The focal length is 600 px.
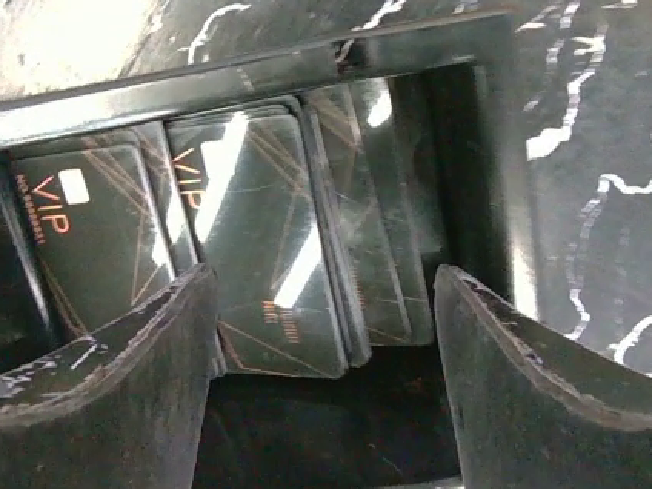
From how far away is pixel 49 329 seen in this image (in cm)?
21.5

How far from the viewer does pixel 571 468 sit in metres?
0.067

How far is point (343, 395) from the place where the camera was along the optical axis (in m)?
0.193

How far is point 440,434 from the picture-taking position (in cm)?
17.1

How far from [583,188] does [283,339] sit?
0.116 meters

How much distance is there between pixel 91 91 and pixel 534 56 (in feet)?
0.460

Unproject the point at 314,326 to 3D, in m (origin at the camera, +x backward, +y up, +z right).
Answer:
(-0.194, -0.026, -0.004)

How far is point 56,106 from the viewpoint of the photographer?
0.406 ft

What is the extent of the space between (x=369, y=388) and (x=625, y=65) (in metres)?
0.135

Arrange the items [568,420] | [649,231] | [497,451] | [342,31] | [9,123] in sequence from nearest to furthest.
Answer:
[568,420], [497,451], [9,123], [342,31], [649,231]

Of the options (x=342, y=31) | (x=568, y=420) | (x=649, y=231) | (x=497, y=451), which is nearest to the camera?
(x=568, y=420)

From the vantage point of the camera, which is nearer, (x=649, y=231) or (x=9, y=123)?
(x=9, y=123)

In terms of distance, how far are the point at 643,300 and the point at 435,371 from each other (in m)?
0.089

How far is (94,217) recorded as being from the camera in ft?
0.651

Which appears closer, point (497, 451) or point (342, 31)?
point (497, 451)

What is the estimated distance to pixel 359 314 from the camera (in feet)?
0.624

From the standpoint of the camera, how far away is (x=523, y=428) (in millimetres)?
83

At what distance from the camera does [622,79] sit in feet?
0.641

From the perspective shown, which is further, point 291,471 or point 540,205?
point 540,205

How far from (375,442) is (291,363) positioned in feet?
0.135

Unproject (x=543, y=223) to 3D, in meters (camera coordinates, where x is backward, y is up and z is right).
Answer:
(-0.213, 0.008, 0.077)

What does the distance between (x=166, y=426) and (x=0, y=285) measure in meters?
0.117

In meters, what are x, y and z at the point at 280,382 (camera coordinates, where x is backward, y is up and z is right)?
(-0.204, -0.045, -0.015)
